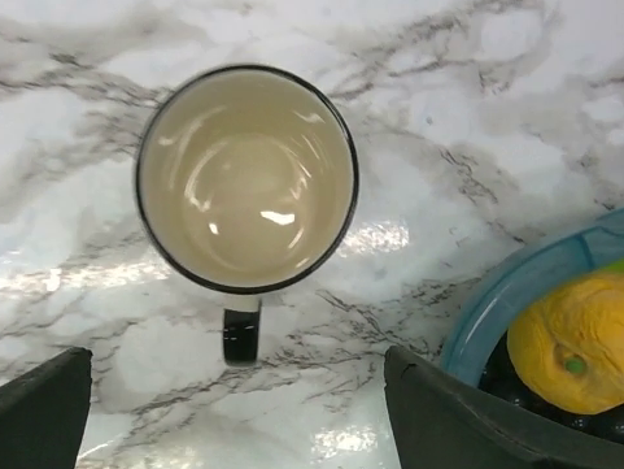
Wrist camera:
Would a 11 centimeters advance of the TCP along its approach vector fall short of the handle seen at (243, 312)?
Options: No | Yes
No
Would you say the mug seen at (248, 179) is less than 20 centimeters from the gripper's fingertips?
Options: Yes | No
Yes
